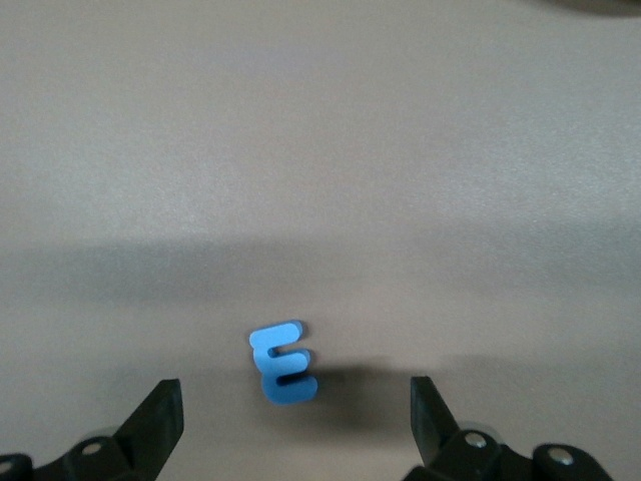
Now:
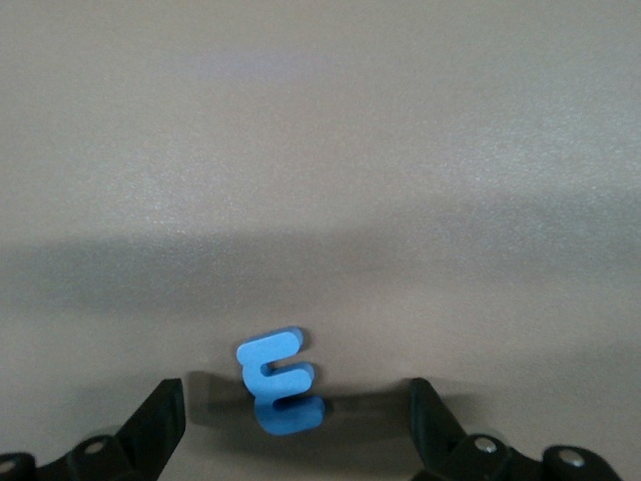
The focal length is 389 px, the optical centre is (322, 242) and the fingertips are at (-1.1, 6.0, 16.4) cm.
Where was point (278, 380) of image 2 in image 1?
[281, 361]
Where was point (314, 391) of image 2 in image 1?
[310, 371]
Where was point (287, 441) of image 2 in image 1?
[286, 411]
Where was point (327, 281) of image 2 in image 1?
[324, 284]
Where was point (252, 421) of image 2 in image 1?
[259, 393]
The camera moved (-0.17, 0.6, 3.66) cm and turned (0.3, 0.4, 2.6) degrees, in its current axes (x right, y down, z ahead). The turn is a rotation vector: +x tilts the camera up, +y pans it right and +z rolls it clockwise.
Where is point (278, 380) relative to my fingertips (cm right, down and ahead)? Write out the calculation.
Match in image 1: (281, 361)
Lens distortion: small
Without the rotation = (281, 361) rotated by (-0.3, -0.4, -2.6) degrees = (284, 365)
Parallax in y = 365 - 380 = -15 px
Pixels from centre = 365 - 242 = 123 px
Depth = (focal length * move down - pixels from centre * move ahead) / parallax = (389 * 0.6 - 123 * 3.66) / (-15) = (233.4 - 450.18) / (-15) = -216.78 / (-15) = 14.5 cm
Right of the camera = (x - centre x) * depth / focal length = (278 - 322) * 14.5 / 389 = -1.6 cm
Down from the camera = (y - centre y) * depth / focal length = (380 - 242) * 14.5 / 389 = 5.1 cm
Offset = (right, down, depth) - fingertips = (-1.6, 5.1, 14.5) - (-1.1, 6.0, 16.4) = (-0.5, -0.9, -1.9) cm
Would closing now pinch that exact spot? maybe
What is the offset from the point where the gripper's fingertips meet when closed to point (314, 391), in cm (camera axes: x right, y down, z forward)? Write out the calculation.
Match in image 1: (310, 371)
Lens distortion: small
Without the rotation = (310, 371) rotated by (-0.3, -0.4, -2.6) degrees = (313, 374)
Parallax in y = 374 - 391 = -17 px
Pixels from centre = 374 - 242 = 132 px
Depth = (focal length * move down - pixels from centre * move ahead) / parallax = (389 * 0.6 - 132 * 3.66) / (-17) = (233.4 - 483.12) / (-17) = -249.72 / (-17) = 14.7 cm
Right of the camera = (x - centre x) * depth / focal length = (314 - 322) * 14.7 / 389 = -0.3 cm
Down from the camera = (y - centre y) * depth / focal length = (391 - 242) * 14.7 / 389 = 5.6 cm
Offset = (right, down, depth) - fingertips = (-0.3, 5.6, 14.7) - (-1.1, 6.0, 16.4) = (0.8, -0.4, -1.7) cm
Would closing now pinch that exact spot? yes
